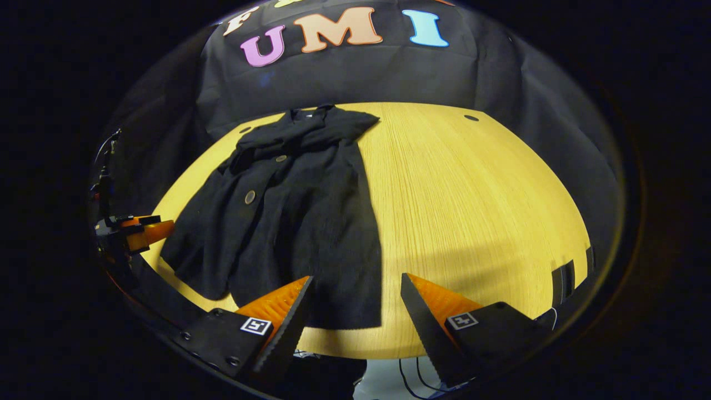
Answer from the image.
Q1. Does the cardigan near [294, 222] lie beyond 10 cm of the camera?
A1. yes

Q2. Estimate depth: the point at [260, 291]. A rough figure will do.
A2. around 16 cm

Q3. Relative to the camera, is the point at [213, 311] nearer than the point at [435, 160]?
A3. yes

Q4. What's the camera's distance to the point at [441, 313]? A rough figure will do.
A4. around 8 cm

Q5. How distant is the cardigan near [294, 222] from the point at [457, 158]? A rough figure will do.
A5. around 30 cm

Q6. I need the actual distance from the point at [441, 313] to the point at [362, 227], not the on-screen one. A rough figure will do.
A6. around 14 cm

